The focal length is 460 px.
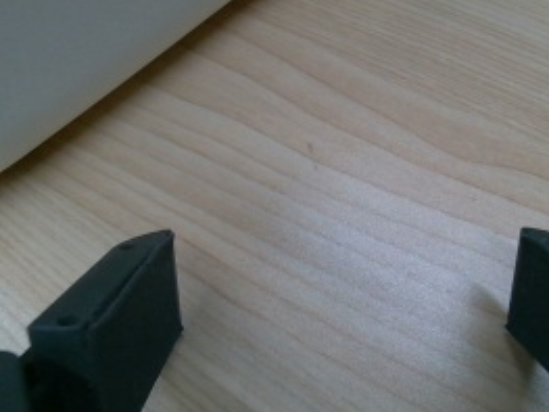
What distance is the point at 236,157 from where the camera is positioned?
0.426ft

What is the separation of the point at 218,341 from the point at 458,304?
57 millimetres

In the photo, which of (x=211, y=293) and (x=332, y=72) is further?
(x=332, y=72)

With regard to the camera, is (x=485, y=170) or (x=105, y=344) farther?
(x=485, y=170)

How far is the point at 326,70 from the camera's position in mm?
146

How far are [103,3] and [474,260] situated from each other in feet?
0.368

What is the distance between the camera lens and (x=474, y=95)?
0.137m

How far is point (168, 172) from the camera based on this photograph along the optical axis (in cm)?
12.8

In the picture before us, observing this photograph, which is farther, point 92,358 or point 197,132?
point 197,132

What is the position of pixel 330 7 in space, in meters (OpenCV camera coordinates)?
(0.020, -0.070, 0.162)

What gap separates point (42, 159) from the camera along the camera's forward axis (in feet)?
0.438

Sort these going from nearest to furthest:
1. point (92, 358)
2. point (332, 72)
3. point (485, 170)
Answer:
point (92, 358), point (485, 170), point (332, 72)

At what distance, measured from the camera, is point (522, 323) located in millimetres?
89

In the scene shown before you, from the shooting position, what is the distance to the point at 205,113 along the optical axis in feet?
0.455

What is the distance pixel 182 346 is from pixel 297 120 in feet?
0.233

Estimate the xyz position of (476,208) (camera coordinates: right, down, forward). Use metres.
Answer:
(0.054, 0.001, 0.117)

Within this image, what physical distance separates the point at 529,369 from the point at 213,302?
7.3 cm

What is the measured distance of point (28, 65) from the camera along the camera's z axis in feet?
0.366

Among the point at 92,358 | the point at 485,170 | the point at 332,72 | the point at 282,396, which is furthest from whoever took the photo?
the point at 332,72

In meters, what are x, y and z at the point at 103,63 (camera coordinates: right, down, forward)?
(-0.046, -0.038, 0.127)

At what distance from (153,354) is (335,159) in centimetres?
7.3

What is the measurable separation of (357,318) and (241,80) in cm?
8.3

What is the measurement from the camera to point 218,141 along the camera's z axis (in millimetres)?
133
